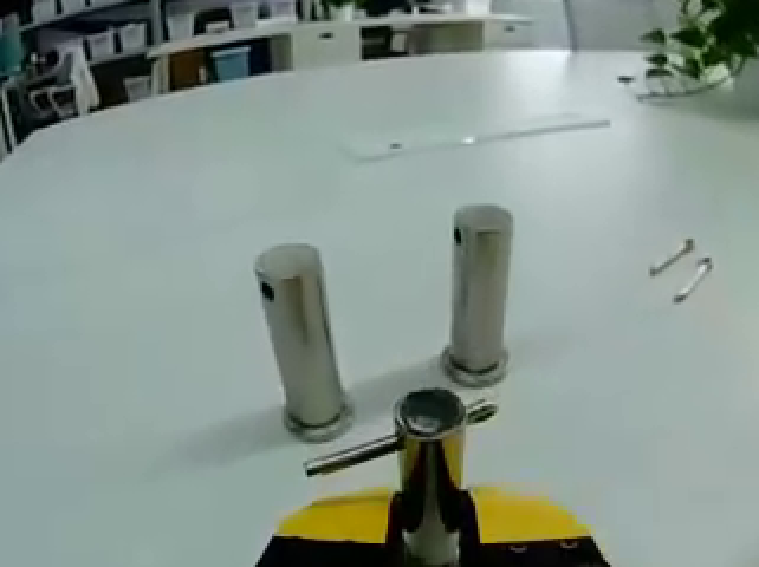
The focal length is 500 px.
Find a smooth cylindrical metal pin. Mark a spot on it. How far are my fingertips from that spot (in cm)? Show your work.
Where the fingertips would meet: pixel (432, 505), depth: about 11.6 cm
Smooth cylindrical metal pin: pixel (289, 272), depth: about 13.4 cm
Ahead = object depth - fingertip depth = 13.4 - 11.6 = 1.8 cm
Right of the fingertips: about -3.9 cm
Down from the fingertips: about -5.8 cm
Total distance = sqrt(ahead^2 + right^2 + down^2) = sqrt(1.8^2 + (-3.9)^2 + (-5.8)^2) = 7.2 cm
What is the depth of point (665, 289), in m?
0.235
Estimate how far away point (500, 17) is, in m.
2.938
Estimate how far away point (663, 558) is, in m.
0.115
